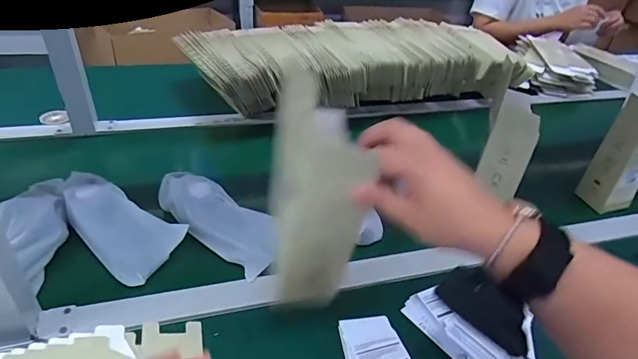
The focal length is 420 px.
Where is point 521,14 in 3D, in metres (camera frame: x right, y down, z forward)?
(0.689, -0.563, 1.425)

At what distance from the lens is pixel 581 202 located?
710 mm

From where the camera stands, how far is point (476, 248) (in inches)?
11.78

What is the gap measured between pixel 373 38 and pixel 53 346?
833 millimetres

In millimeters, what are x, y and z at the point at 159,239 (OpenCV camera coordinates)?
(-200, 75, 522)

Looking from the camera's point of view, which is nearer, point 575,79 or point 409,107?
point 409,107

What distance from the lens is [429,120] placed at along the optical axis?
0.949 metres

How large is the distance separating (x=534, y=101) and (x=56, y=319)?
1125 millimetres

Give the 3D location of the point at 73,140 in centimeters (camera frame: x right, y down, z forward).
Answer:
(-44.5, -7.1, 75.9)

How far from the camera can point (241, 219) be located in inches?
21.84

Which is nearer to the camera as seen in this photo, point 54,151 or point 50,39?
point 50,39

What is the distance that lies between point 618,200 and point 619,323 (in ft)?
1.565

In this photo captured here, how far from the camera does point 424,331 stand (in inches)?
18.56

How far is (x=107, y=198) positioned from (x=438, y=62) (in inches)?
27.43

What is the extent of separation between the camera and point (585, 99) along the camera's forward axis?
106.4cm

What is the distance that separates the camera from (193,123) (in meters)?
0.819

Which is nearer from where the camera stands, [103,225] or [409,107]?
[103,225]

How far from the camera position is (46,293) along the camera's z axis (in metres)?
0.479

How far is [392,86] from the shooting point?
0.920 m

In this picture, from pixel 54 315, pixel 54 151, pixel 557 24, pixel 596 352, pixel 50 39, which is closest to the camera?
pixel 596 352

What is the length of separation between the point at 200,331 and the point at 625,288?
1.255 feet

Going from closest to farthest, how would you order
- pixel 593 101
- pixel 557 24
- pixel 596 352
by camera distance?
pixel 596 352
pixel 593 101
pixel 557 24

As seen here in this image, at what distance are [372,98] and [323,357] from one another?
2.255 feet
